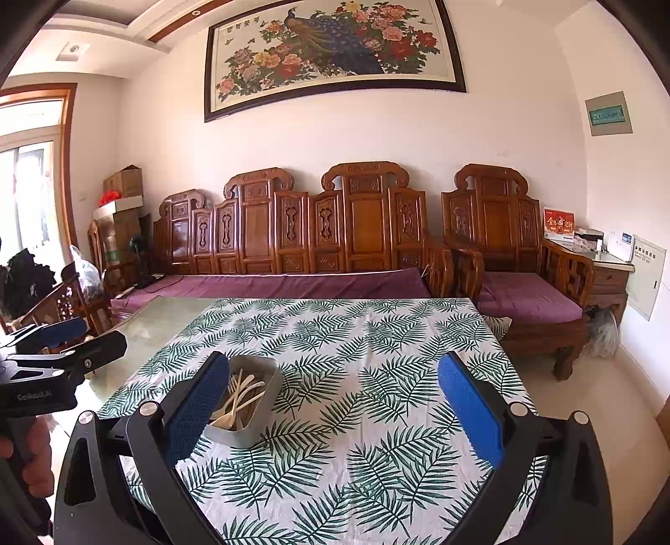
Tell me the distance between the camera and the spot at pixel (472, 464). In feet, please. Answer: 1
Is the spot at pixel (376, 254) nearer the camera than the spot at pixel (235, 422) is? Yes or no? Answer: no
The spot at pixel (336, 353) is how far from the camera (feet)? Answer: 2
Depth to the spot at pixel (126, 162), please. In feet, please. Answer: 6
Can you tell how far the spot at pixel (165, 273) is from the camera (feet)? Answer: 6
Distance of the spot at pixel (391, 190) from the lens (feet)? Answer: 5
